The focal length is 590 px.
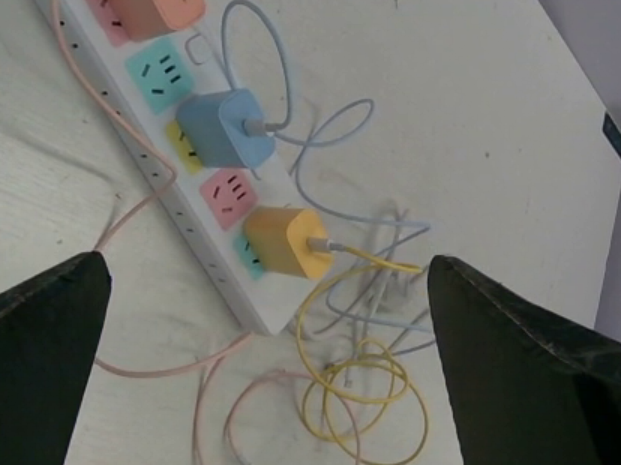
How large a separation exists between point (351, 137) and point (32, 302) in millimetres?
397

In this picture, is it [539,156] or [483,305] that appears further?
[539,156]

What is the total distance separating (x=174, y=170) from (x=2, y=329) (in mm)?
226

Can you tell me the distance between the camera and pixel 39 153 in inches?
12.24

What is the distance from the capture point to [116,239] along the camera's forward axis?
0.346 metres

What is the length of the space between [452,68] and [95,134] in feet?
1.239

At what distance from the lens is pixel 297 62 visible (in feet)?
1.431

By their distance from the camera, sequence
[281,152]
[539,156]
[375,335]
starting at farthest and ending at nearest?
[539,156]
[375,335]
[281,152]

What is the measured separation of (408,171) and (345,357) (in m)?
0.176

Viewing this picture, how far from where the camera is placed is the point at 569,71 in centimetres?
77.2

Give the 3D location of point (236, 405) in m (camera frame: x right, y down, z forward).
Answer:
(-0.052, 0.121, 0.418)

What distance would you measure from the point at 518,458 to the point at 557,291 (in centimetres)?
74.7

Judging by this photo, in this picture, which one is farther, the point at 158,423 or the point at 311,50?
the point at 311,50

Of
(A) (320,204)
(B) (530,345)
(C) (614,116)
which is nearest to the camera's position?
(B) (530,345)

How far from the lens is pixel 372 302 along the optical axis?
0.517 meters

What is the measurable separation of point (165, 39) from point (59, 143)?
84mm

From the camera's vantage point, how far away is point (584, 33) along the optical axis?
743 mm

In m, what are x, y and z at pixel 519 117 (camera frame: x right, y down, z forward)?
(0.241, -0.133, 0.682)

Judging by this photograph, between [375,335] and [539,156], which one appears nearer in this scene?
[375,335]

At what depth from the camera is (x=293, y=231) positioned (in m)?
0.351

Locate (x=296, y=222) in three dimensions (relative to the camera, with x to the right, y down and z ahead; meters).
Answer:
(-0.009, -0.006, 0.351)

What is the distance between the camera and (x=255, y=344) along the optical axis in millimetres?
429

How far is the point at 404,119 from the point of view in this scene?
531 millimetres
